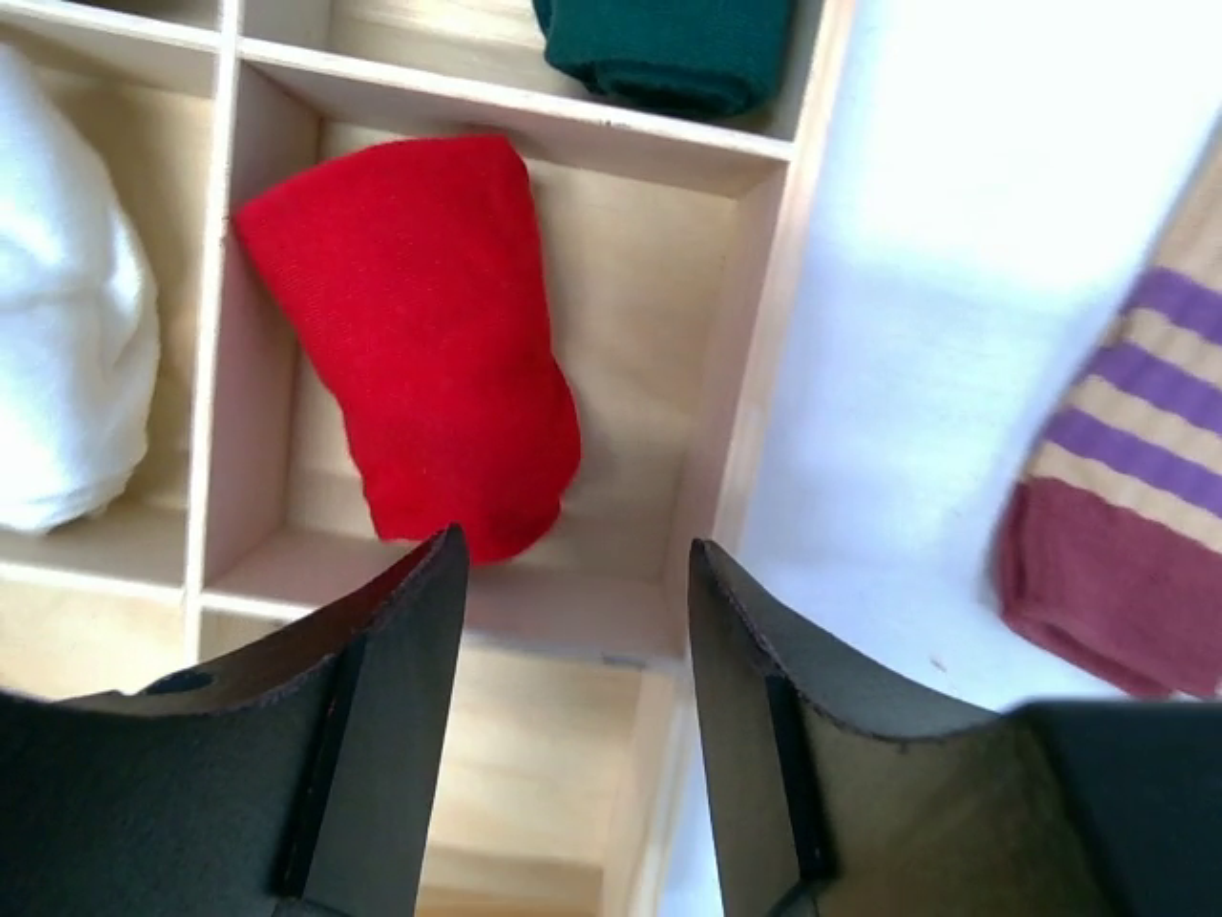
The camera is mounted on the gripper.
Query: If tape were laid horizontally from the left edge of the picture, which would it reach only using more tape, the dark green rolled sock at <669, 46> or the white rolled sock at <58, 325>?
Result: the dark green rolled sock
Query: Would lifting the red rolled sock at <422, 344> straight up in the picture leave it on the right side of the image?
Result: no
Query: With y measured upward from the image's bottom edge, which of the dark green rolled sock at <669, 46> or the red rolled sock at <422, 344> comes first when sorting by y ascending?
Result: the red rolled sock
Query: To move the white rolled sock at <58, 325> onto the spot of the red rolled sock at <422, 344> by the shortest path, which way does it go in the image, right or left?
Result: right
